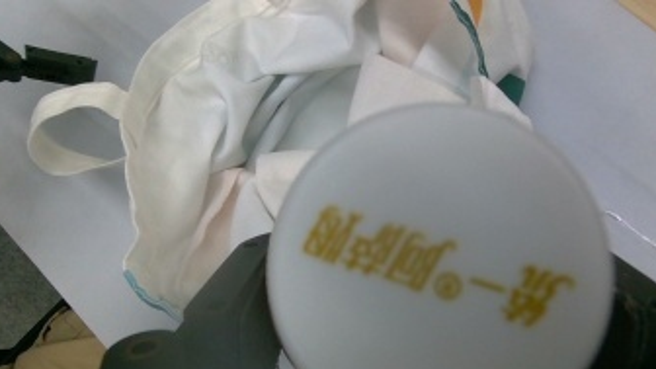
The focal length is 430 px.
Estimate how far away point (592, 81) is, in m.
0.333
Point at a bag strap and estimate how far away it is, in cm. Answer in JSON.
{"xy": [102, 96], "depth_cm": 26.3}
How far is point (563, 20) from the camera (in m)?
0.339
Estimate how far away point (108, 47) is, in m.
0.393
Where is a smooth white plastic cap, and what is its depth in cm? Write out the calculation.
Position in the image: (442, 260)
Edge pixels: (268, 275), (612, 275)
Size in pixels = 612 - 268 = 344 px
Physical size ≈ 6.0 cm
Distance from the camera = focal length × physical size / size in pixels = 430 × 6.0 / 344 = 7.5 cm
